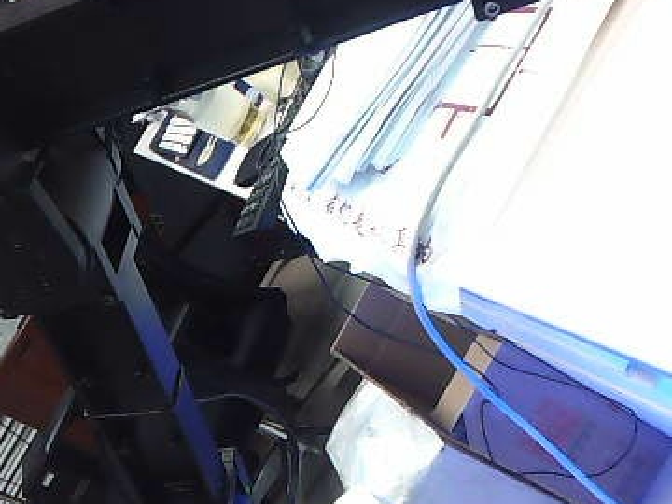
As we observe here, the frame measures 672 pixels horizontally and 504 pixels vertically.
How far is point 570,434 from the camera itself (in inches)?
51.03

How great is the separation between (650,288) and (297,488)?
4.822 ft

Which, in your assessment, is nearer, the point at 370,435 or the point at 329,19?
the point at 329,19

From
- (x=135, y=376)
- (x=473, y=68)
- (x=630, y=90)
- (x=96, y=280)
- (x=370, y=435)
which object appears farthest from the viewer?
(x=370, y=435)

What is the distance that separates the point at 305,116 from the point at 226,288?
1.098 m

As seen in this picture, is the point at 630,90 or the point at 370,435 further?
the point at 370,435

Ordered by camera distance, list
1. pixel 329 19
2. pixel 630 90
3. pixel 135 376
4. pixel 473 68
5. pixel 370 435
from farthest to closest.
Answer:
pixel 370 435
pixel 473 68
pixel 630 90
pixel 135 376
pixel 329 19

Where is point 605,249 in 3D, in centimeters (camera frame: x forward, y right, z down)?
(54.0, 16.5, -0.1)

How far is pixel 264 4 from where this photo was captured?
309 millimetres

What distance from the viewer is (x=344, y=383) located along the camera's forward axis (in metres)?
1.910

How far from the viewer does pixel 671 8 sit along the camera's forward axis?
2.009ft

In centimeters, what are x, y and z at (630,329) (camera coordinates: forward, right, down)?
(49.1, 16.4, 4.4)

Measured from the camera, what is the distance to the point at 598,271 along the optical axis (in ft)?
1.760

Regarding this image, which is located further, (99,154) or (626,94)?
(626,94)

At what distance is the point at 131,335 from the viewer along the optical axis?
0.420 m

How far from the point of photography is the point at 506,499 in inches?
54.85

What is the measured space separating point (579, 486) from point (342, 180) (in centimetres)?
83.8

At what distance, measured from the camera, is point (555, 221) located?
0.595m

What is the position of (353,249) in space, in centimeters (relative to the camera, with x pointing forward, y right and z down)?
(81.7, 1.7, -0.3)

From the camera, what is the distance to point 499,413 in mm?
1281

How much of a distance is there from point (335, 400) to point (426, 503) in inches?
22.38

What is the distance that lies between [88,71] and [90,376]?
0.586 ft

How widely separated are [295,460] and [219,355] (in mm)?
289
